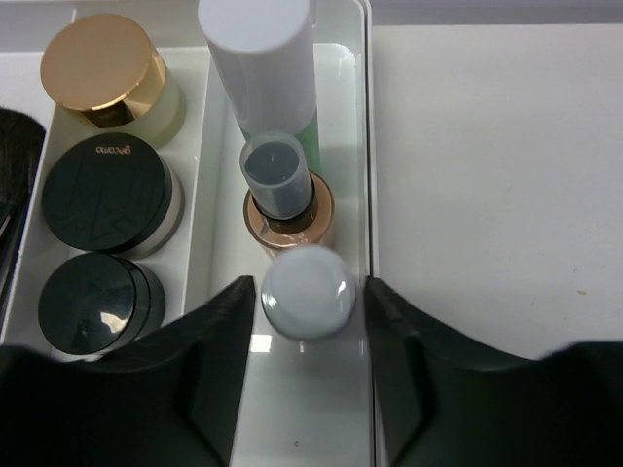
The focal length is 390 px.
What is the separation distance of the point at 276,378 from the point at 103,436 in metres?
0.142

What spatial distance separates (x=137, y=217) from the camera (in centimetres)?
18.2

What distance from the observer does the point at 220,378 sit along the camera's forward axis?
0.096 metres

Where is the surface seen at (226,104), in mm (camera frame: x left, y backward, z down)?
(48, -224, -75)

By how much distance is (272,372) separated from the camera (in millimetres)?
186

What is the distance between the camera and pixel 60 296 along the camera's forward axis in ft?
0.555

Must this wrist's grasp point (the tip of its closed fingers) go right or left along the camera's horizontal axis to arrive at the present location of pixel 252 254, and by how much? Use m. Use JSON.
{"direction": "left", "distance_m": 0.029}

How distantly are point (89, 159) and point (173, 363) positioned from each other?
6.39 inches

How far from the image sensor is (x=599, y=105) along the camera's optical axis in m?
0.218

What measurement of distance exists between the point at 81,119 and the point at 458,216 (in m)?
0.199

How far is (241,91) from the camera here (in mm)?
110

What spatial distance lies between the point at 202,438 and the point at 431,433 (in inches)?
1.88

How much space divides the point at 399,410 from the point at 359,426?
0.103 metres

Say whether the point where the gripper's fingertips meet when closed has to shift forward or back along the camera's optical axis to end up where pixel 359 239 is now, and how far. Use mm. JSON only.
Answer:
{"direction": "forward", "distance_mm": 51}

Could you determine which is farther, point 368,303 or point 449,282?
point 449,282

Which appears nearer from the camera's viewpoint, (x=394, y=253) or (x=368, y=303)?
(x=368, y=303)

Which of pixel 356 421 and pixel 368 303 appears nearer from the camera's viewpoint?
pixel 368 303

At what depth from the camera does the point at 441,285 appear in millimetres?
195

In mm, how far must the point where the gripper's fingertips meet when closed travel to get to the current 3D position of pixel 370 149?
72

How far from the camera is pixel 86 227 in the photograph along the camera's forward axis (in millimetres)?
182

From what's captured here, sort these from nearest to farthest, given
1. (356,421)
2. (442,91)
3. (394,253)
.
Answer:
(356,421) → (394,253) → (442,91)

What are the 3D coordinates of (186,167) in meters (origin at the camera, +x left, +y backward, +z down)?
(0.069, -0.217, -0.036)

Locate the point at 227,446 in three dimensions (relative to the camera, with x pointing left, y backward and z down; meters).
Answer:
(0.022, -0.104, 0.058)

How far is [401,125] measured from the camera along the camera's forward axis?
0.222m

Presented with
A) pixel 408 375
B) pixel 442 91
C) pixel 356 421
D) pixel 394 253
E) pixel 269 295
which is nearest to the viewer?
pixel 408 375

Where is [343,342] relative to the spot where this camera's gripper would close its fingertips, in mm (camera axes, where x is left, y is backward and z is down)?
(-17, -38, 33)

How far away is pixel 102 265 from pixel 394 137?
165mm
